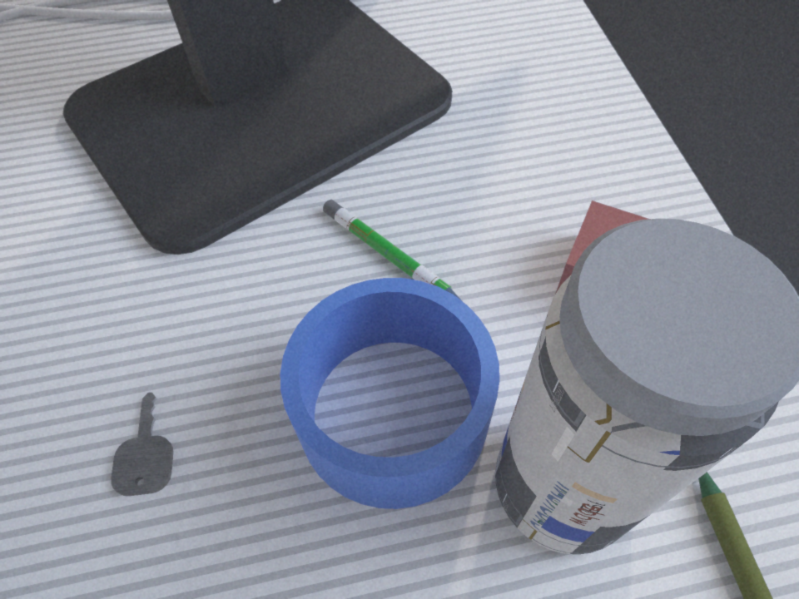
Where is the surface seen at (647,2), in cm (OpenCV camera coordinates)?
(71.0, -85.0, 177.4)

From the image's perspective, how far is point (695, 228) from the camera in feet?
0.533

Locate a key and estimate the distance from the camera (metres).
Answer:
(143,457), 0.287 metres

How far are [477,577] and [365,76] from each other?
1.033 ft

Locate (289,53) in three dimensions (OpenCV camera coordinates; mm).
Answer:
(-77, -171, 432)

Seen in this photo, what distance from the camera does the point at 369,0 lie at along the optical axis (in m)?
0.481

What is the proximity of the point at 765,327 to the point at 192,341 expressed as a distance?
0.262 m

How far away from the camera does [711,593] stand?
25.4cm

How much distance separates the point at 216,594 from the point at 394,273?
17.7 centimetres

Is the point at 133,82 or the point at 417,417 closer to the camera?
the point at 417,417

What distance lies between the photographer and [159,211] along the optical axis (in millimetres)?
357

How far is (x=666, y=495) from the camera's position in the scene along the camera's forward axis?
0.185 m

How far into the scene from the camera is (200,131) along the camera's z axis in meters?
0.393

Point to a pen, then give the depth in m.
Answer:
(384, 246), 0.342 m

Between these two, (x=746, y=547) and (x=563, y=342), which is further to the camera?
(x=746, y=547)

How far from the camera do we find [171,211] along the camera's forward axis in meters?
0.357

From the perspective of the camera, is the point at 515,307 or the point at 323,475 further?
the point at 515,307

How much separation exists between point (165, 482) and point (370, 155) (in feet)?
0.726

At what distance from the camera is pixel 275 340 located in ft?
1.056
